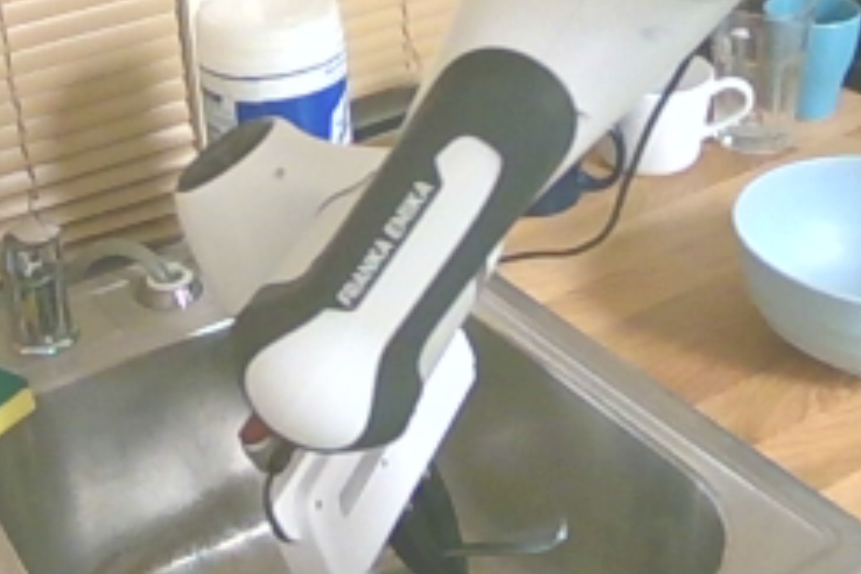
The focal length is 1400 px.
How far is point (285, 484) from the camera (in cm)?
78.6
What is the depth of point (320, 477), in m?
0.789
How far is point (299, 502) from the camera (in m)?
0.781
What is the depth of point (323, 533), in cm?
78.4
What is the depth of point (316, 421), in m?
0.663
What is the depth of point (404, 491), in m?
0.848
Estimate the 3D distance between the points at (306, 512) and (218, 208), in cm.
17.9
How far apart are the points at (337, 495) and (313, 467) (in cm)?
2.4
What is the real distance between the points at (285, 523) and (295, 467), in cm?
3.1
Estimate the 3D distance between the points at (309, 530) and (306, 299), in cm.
20.0
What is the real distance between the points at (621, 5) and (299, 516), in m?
0.380
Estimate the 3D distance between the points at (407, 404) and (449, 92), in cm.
17.2
